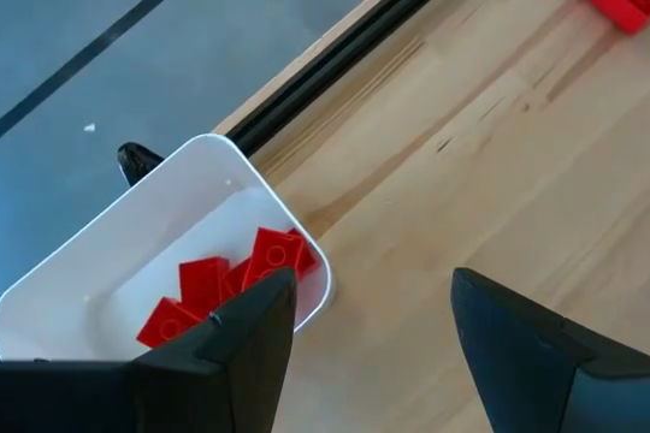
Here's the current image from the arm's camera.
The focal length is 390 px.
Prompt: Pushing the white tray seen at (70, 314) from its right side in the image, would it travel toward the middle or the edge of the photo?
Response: the edge

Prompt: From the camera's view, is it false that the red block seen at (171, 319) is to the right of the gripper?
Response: yes

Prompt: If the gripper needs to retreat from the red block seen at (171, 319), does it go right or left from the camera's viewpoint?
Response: right

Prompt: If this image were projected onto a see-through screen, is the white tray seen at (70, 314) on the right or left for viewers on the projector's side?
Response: left

